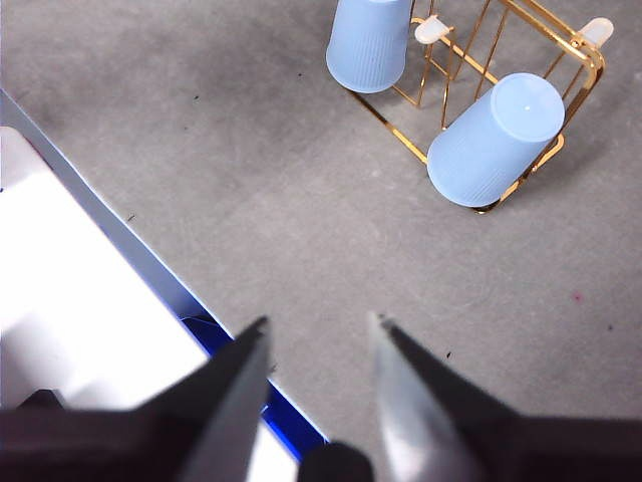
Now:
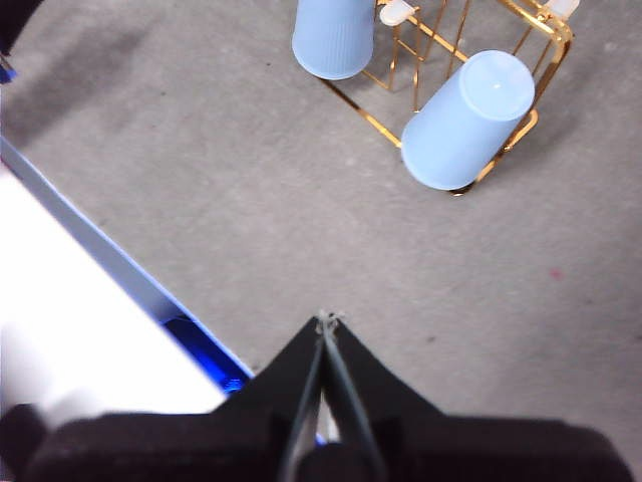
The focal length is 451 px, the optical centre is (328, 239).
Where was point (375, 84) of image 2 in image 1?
[404, 100]
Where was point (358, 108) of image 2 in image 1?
[386, 122]
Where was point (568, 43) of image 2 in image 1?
[600, 70]
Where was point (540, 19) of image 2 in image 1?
[573, 45]
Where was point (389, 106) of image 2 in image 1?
[416, 122]
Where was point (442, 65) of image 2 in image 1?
[471, 85]
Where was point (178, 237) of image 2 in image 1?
[202, 237]
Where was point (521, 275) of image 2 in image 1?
[541, 296]
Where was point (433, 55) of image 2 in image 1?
[463, 75]
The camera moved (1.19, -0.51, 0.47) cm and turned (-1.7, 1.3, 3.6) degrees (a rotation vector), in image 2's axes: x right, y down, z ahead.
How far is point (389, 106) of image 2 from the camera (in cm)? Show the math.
Same point in image 1: (416, 122)
Lens distortion: small
Corrected for the turn = (416, 122) rotated by (1.7, -1.3, -3.6) degrees = (398, 103)
Parallax in x = 398 − 389 = 9 px, too small to triangulate
Depth by eye ≈ 48.9 cm
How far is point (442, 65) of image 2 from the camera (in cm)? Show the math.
Same point in image 1: (471, 85)
Lens distortion: small
Corrected for the turn = (471, 85) rotated by (1.7, -1.3, -3.6) degrees = (451, 63)
Parallax in x = 451 − 442 = 9 px, too small to triangulate
Depth by eye ≈ 49.9 cm
